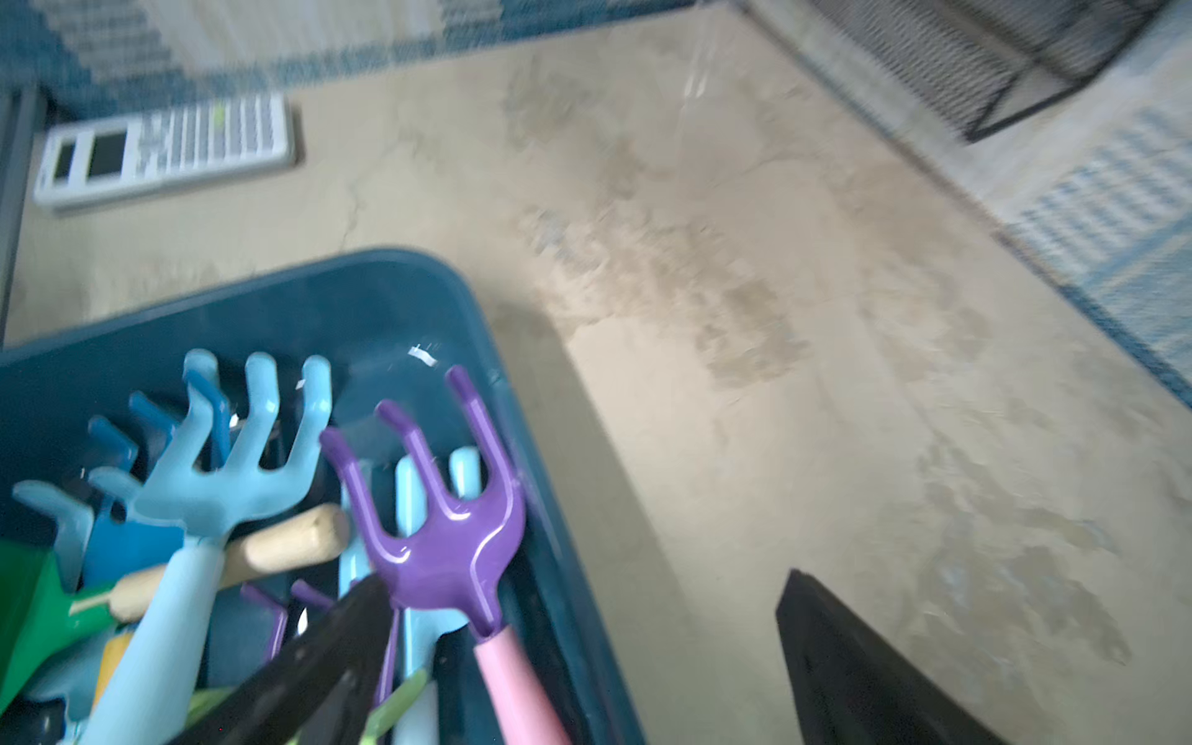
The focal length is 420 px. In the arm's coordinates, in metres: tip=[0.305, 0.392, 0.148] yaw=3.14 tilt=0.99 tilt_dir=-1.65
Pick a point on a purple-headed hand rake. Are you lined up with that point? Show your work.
Purple-headed hand rake: at (445, 554)
Spot straight below the gripper: (560, 621)
Error right in the picture ≈ -0.056 m
Error up in the picture ≈ 0.024 m
Picture right, in the arm's axes = (cos(yaw), sin(yaw)) = (cos(3.14), sin(3.14)) = (-1.000, 0.002)
Picture up, in the arm's axes = (-sin(yaw), cos(yaw)) = (-0.002, -1.000)
Move = error right × picture right + error up × picture up = -0.056 × (-1.000, 0.002) + 0.024 × (-0.002, -1.000) = (0.056, -0.024) m
New position = tip + move = (0.305, 0.392) + (0.056, -0.024) = (0.361, 0.368) m
Distance to move = √(0.056² + (-0.024)²) = 0.061 m
Lined up (within 0.02 m)? 0.061 ≥ 0.02, so no
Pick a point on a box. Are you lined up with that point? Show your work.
Box: at (362, 290)
Spot straight below the gripper: (560, 621)
Error right in the picture ≈ -0.126 m
Error up in the picture ≈ 0.158 m
Picture right, in the arm's axes = (cos(yaw), sin(yaw)) = (cos(3.14), sin(3.14)) = (-1.000, 0.002)
Picture up, in the arm's axes = (-sin(yaw), cos(yaw)) = (-0.002, -1.000)
Move = error right × picture right + error up × picture up = -0.126 × (-1.000, 0.002) + 0.158 × (-0.002, -1.000) = (0.126, -0.158) m
New position = tip + move = (0.305, 0.392) + (0.126, -0.158) = (0.431, 0.234) m
Distance to move = √(0.126² + (-0.158)²) = 0.202 m
Lined up (within 0.02 m)? 0.202 ≥ 0.02, so no
